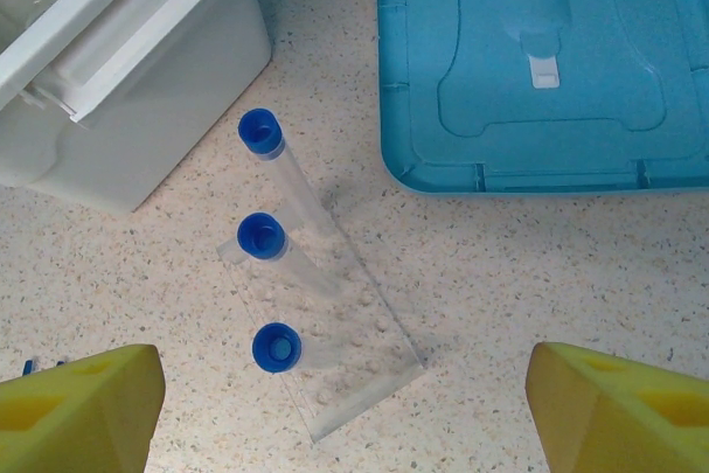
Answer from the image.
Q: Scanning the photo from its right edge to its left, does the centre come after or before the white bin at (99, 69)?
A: before
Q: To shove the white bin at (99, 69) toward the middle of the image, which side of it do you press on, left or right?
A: left
